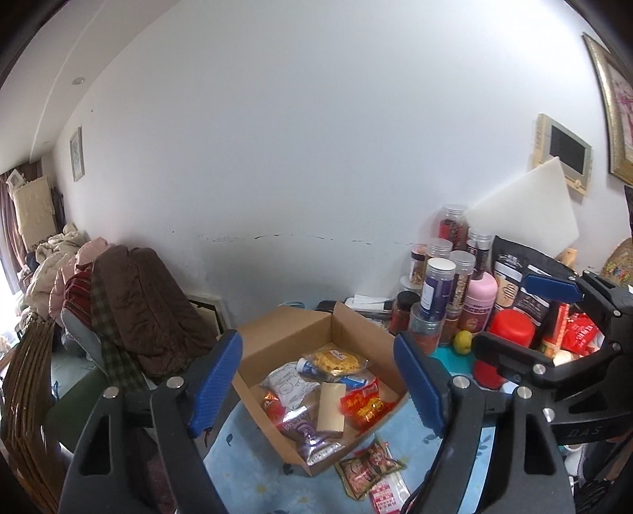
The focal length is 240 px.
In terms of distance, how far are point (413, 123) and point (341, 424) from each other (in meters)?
0.641

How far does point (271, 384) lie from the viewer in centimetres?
41.3

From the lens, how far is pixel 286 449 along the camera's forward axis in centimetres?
25.0

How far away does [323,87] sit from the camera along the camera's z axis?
493 millimetres

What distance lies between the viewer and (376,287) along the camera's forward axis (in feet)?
2.274

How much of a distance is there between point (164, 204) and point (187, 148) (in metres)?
0.274

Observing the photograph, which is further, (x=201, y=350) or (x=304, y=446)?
(x=201, y=350)

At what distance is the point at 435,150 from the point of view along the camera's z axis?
479 millimetres

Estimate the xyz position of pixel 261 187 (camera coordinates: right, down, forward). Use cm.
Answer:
(-16.0, -23.6, 67.4)

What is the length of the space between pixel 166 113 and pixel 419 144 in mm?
877

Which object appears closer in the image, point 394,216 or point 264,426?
point 264,426

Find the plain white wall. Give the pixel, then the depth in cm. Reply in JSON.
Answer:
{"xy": [317, 138], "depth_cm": 56.3}

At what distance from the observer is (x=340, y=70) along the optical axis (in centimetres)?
45.9

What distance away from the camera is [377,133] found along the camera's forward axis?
51.1cm

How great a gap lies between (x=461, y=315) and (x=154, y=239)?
121.1cm

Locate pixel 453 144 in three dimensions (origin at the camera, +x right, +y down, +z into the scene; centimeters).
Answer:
(32.8, -29.3, 45.7)

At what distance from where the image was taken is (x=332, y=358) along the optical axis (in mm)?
440

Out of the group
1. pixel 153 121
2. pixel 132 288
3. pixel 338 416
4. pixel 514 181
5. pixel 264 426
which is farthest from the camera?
pixel 153 121
